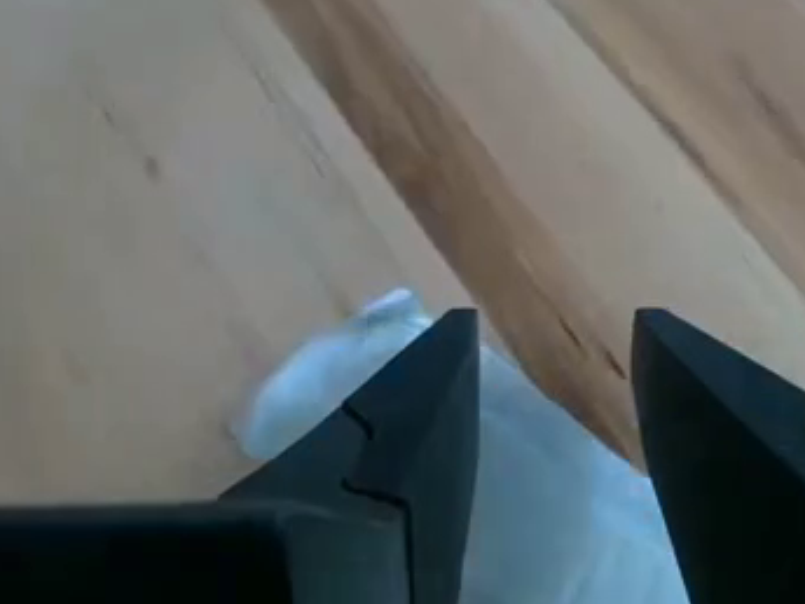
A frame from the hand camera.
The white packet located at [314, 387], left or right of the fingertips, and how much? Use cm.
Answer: 3.8cm left
